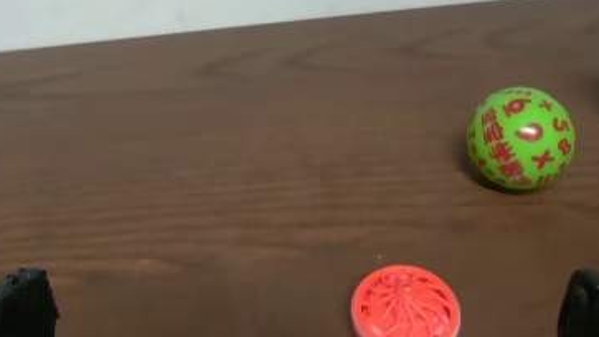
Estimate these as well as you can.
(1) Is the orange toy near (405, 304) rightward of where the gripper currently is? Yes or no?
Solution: Yes
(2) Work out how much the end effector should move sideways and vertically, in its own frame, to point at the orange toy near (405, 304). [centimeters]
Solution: Right by 5.3 cm, then down by 12.7 cm
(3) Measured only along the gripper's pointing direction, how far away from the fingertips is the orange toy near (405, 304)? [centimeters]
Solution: Approx. 12.0 cm
